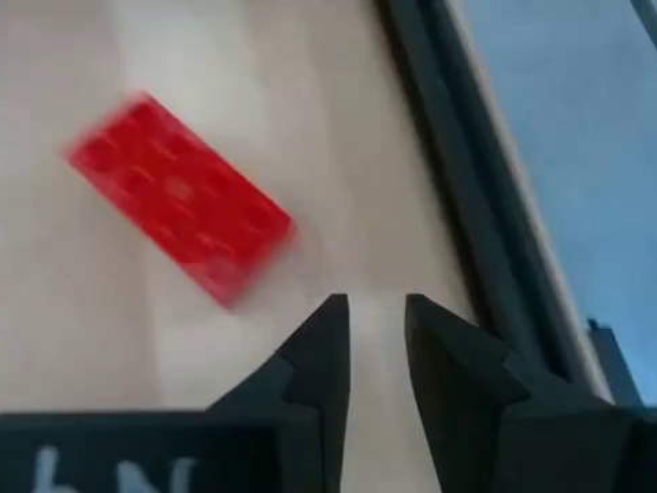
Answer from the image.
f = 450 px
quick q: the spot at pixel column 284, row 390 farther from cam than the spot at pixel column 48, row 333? Nope
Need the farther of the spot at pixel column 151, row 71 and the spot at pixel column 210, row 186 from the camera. spot at pixel column 151, row 71
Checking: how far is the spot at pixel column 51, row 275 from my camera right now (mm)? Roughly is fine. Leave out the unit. 137
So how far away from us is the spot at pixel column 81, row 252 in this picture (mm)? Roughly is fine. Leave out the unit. 141
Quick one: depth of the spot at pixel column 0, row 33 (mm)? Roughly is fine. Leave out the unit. 161
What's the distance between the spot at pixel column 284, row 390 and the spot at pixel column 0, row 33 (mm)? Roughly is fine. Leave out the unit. 179
